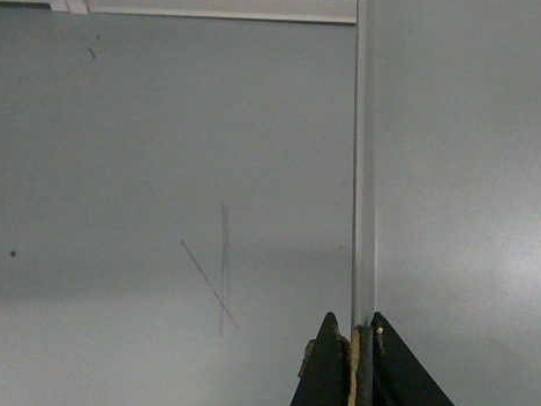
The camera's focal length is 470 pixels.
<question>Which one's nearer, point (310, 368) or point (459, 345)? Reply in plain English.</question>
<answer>Looks like point (310, 368).</answer>
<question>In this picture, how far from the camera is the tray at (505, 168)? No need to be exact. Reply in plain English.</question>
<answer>The camera is 5 inches from the tray at (505, 168).</answer>
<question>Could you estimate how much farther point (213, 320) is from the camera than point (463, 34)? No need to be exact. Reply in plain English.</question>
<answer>Around 32 inches, I think.</answer>
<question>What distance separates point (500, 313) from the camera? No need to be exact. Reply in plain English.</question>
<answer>4 inches or so.</answer>
